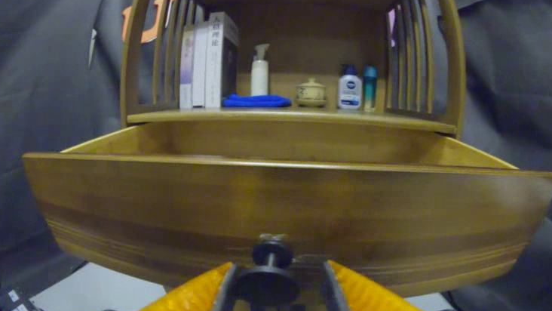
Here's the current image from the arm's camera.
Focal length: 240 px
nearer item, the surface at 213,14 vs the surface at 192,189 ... The surface at 192,189.
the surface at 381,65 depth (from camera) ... 23 inches.
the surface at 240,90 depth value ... 26 inches.
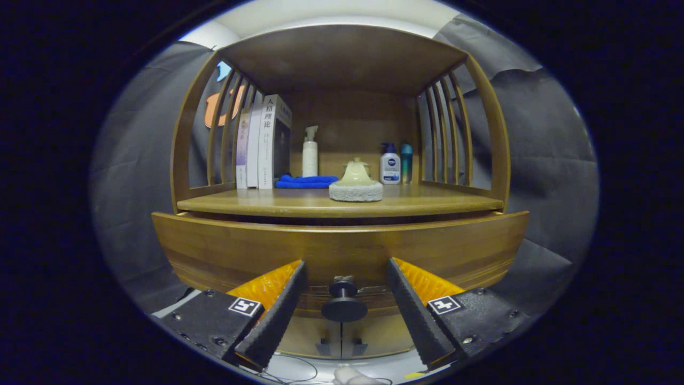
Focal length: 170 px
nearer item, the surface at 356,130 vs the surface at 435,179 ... The surface at 435,179.
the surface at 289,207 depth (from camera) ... 7 inches.
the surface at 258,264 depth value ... 5 inches.
